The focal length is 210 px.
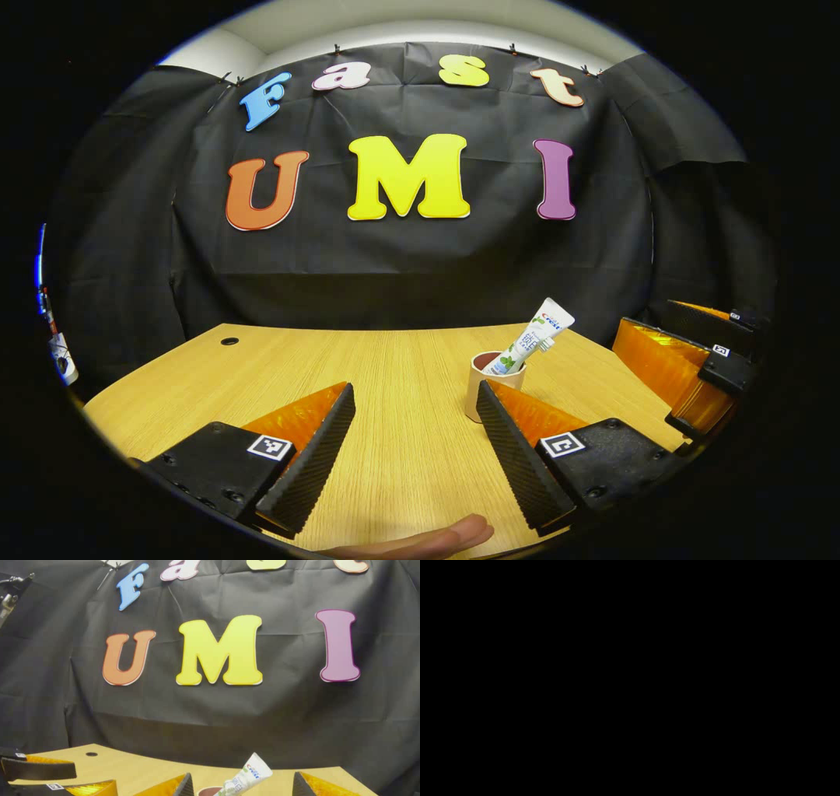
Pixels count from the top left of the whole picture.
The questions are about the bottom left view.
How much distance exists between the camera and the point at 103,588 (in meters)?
1.274

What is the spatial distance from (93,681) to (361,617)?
53.29 inches

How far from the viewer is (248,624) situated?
2.576 feet

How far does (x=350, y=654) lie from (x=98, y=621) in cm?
144.0

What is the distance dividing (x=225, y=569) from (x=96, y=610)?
95.3cm

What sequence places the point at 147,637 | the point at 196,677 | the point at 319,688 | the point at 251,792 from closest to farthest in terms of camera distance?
the point at 251,792
the point at 319,688
the point at 196,677
the point at 147,637

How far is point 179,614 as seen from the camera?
937 mm

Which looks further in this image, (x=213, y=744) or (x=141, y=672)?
(x=141, y=672)

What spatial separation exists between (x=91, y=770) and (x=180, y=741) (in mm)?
395

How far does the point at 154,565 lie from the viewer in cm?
111.9

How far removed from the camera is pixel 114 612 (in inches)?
44.79

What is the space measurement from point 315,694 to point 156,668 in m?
0.679

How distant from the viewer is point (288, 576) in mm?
765

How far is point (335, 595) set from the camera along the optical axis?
2.086 ft

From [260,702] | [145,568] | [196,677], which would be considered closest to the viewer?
[260,702]

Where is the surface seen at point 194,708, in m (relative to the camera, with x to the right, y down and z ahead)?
(-0.064, 0.136, 0.786)

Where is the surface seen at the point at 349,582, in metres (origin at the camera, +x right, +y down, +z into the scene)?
(0.566, -0.483, 0.609)

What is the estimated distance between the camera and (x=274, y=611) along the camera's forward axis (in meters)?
0.754

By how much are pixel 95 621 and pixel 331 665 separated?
1.420m

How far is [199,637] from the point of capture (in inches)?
34.02

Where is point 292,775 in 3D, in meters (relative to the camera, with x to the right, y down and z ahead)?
(0.266, 0.378, 0.561)

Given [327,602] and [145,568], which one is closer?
[327,602]

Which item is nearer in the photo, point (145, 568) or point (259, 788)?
point (259, 788)
